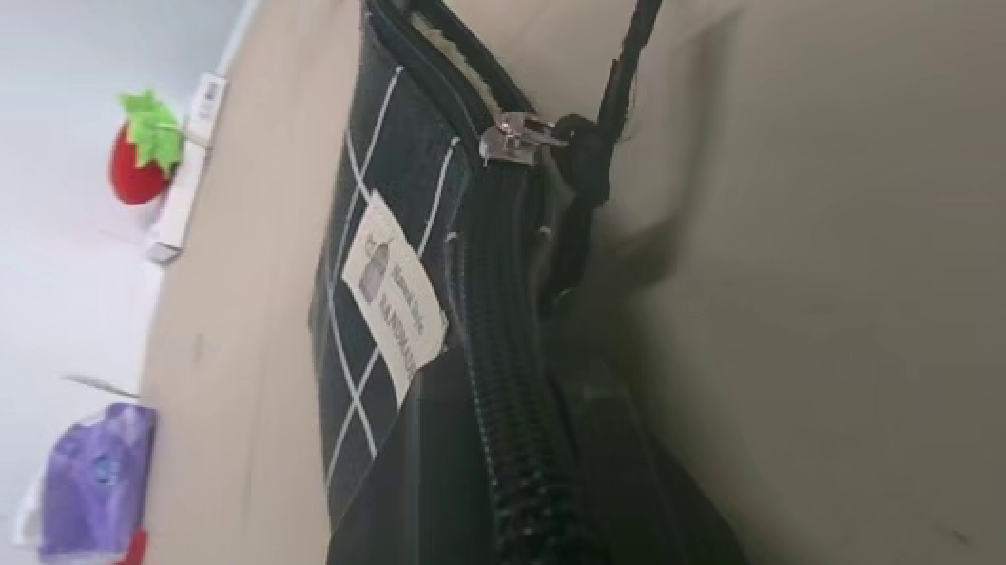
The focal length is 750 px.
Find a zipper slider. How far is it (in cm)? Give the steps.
Location: (516, 137)
Edges: (480, 138), (561, 138)
Span in pixels = 561 - 480 = 81 px
Actual span ≈ 1.3 cm
Depth = focal length · actual span / span in pixels = 750 · 1.3 / 81 = 12.0 cm
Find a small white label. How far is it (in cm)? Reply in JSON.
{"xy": [388, 284], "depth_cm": 15.3}
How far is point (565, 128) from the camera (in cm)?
11.6
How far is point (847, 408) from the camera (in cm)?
8.4
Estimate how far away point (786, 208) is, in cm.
10.1
